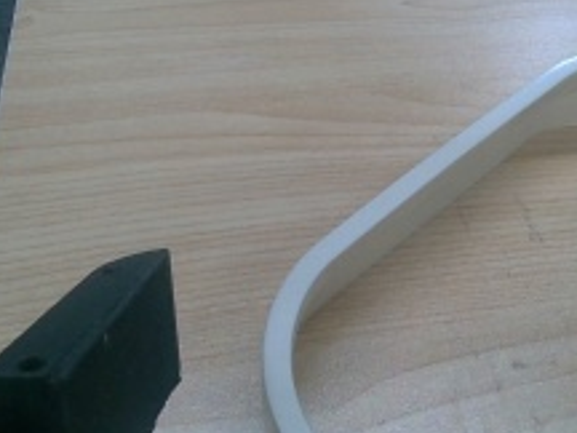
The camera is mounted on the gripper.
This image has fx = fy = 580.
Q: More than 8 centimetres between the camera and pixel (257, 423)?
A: yes
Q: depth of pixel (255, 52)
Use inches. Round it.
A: 9 inches
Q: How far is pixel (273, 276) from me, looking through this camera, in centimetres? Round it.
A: 17 centimetres
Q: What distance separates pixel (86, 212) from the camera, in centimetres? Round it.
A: 19 centimetres
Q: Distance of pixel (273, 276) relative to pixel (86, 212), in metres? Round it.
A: 0.06 metres
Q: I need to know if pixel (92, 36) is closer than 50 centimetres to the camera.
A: yes
